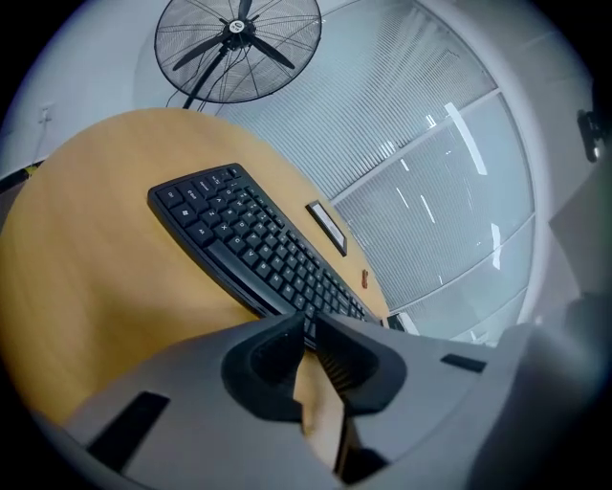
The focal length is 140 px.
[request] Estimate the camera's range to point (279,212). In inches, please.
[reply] 8.3 inches.
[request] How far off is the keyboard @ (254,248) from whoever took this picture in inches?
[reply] Looks like 5.8 inches.
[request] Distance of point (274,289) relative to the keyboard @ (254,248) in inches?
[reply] Somewhere around 1.9 inches.
